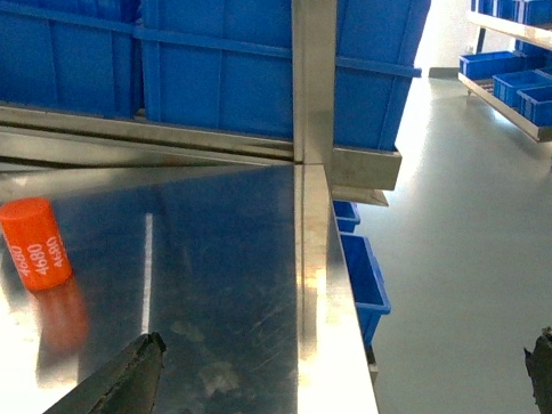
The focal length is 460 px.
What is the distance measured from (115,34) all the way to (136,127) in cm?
16.7

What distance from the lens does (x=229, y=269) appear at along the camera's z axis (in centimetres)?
50.1

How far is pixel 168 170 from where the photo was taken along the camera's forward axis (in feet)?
2.515

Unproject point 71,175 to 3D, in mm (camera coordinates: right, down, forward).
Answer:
(-329, -50, 756)

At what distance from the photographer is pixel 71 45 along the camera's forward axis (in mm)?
831

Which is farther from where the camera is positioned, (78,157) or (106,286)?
(78,157)

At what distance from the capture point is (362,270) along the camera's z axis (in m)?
1.254

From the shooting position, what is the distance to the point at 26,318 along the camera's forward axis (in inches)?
17.01

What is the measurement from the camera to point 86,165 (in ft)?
2.613

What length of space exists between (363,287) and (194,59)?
2.434 ft

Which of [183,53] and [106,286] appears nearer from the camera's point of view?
[106,286]

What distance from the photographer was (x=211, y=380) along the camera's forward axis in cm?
35.6

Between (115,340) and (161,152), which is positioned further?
(161,152)

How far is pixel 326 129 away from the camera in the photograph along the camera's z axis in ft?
2.436

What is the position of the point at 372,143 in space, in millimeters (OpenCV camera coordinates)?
(179, -118, 842)

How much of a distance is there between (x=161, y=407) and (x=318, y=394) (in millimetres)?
120
